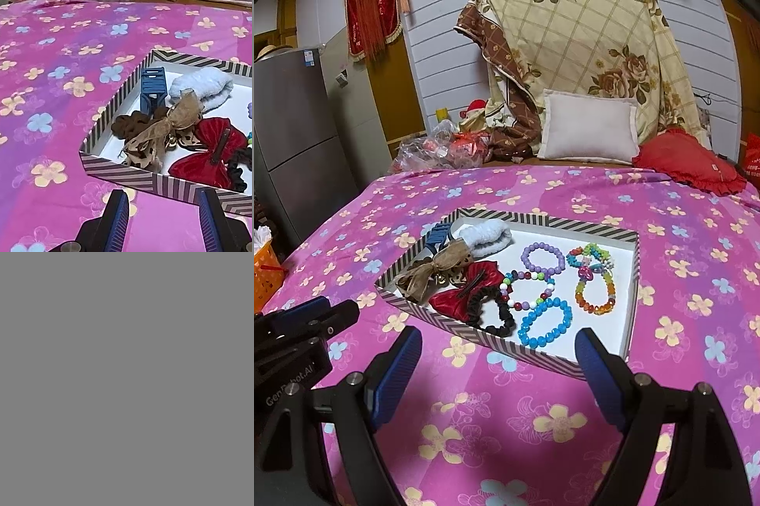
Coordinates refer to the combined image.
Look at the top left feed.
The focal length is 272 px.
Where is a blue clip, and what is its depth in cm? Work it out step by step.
Location: (152, 90)
Opposite edges: (140, 92), (167, 92)
Apparent size = 167 − 140 = 27 px
Physical size ≈ 3.1 cm
Distance = focal length × physical size ÷ apparent size = 272 × 3.1 ÷ 27 = 31.2 cm
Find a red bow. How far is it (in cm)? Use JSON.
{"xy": [203, 168], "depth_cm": 26.5}
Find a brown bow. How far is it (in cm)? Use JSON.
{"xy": [160, 131], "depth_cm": 26.3}
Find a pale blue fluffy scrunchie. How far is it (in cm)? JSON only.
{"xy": [202, 90], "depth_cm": 33.7}
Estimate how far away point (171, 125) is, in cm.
28.1
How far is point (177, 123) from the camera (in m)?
0.284
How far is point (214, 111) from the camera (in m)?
0.359
